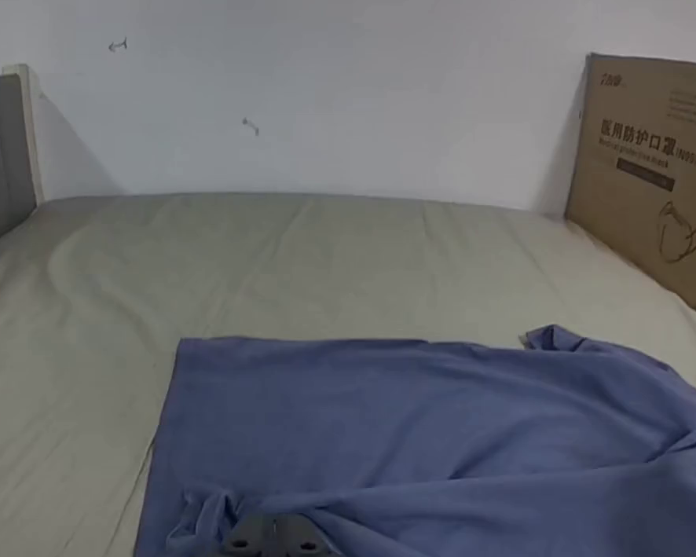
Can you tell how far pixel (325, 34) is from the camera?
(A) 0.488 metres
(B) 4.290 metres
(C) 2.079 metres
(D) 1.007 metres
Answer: (D) 1.007 metres
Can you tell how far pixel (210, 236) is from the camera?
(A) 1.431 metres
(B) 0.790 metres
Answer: (B) 0.790 metres
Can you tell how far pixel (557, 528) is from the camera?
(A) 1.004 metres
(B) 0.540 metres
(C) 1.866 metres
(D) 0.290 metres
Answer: (D) 0.290 metres
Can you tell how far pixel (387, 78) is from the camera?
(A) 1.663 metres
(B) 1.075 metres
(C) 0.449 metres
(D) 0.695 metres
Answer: (B) 1.075 metres
